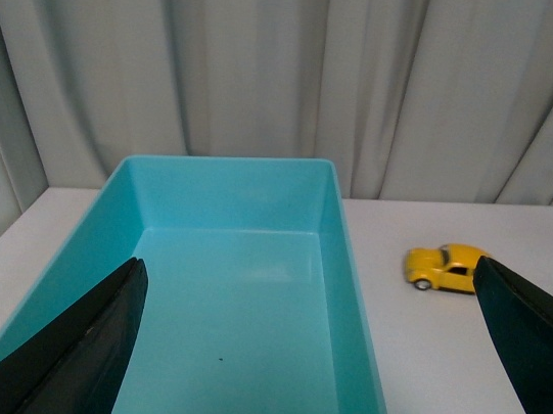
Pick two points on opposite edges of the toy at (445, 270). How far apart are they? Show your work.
True size: about 4.8 cm
Edge pixels: (444, 289), (447, 244)
Size in pixels = sqrt((447 - 444)^2 + (289 - 244)^2) = 45 px
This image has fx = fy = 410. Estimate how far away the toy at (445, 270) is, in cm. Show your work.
Depth = focal length * true size / size in pixels = 410 * 4.8 / 45 = 43.7 cm
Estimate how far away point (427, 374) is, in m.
0.35
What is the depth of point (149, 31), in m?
0.45
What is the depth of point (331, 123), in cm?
51.1
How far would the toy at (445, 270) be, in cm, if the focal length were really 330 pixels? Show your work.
Depth = focal length * true size / size in pixels = 330 * 4.8 / 45 = 35.2 cm
